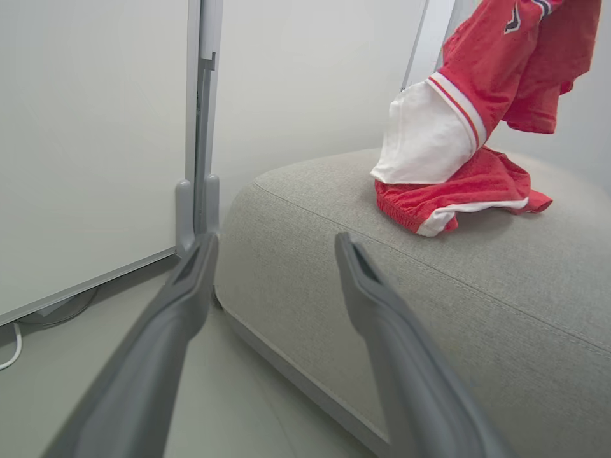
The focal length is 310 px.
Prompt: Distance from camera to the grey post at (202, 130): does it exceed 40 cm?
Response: Yes.

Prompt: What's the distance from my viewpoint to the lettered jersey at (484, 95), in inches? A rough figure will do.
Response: It's roughly 12 in from the lens.

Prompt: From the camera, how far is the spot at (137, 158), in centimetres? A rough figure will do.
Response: Maybe 55 cm.

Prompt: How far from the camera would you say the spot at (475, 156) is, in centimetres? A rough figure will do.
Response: It's 35 cm away.

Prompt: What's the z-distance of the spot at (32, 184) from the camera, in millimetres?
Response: 421 mm from the camera.

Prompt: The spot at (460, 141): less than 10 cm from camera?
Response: No.

